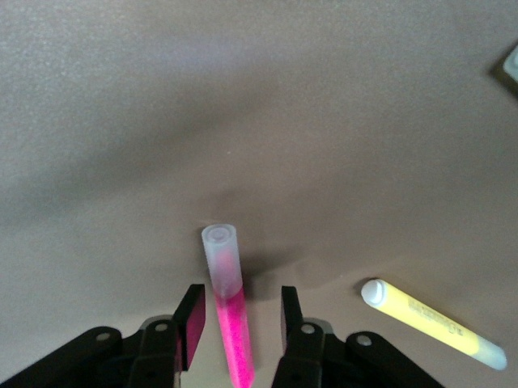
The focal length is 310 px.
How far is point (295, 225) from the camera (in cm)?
14.9
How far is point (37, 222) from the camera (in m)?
0.139
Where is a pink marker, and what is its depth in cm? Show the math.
Position in the image: (230, 317)
Endpoints: (216, 308), (245, 304)
Span in the image = √((245 − 216)² + (308 − 304)²) = 29 px
True span ≈ 1.6 cm
Depth = focal length × true span ÷ span in the image = 310 × 1.6 ÷ 29 = 17.1 cm
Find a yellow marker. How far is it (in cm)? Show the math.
Position in the image: (434, 324)
Endpoints: (429, 335), (441, 313)
Span in the image = √((441 − 429)² + (335 − 313)²) = 25 px
True span ≈ 1.5 cm
Depth = focal length × true span ÷ span in the image = 310 × 1.5 ÷ 25 = 18.6 cm
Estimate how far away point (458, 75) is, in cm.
11.4
